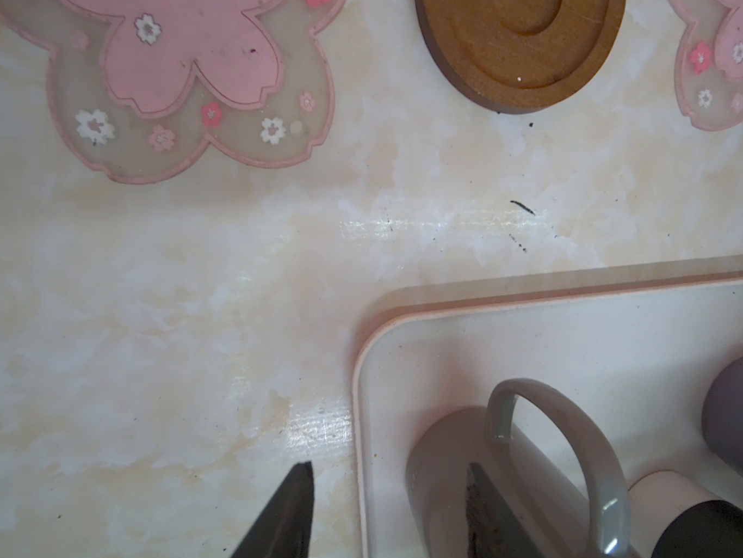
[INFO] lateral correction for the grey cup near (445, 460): right
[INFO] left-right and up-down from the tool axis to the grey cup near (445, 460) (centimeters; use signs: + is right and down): (3, 8)
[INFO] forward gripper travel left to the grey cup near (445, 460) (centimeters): 6
